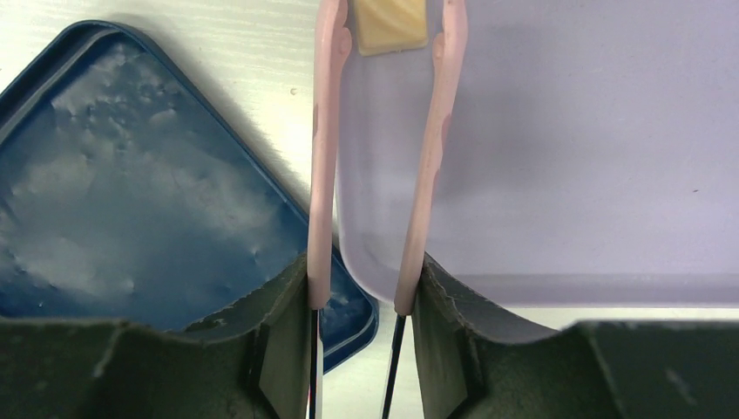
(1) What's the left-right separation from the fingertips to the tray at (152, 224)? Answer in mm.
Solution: left: 102 millimeters
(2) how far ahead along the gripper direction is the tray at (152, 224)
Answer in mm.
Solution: 27 millimeters
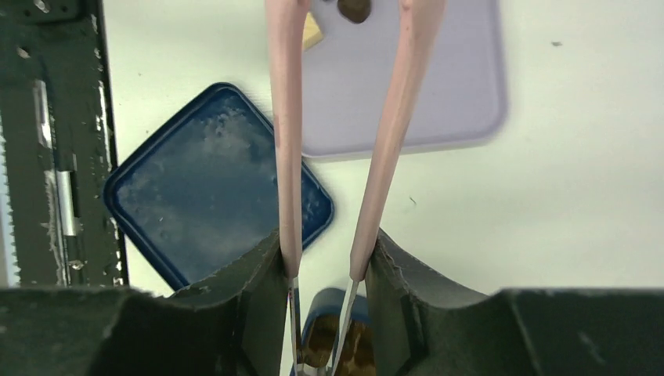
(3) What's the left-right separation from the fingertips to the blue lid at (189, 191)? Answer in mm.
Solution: left: 145 millimeters
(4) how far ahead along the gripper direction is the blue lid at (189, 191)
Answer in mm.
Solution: 139 millimeters
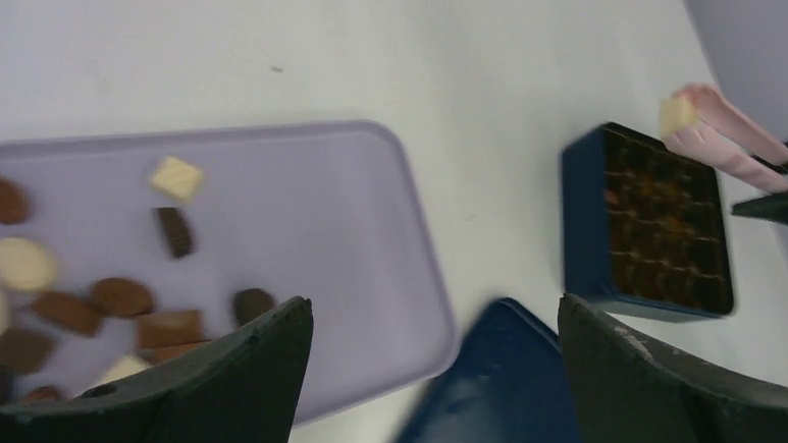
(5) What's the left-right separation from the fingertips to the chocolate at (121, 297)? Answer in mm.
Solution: left: 190 millimeters
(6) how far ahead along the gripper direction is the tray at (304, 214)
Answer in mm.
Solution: 156 millimeters
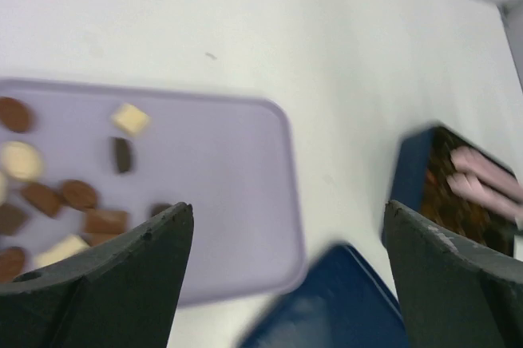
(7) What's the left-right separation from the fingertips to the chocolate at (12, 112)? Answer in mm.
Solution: left: 242 millimeters
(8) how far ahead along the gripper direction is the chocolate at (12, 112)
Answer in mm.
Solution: 146 millimeters
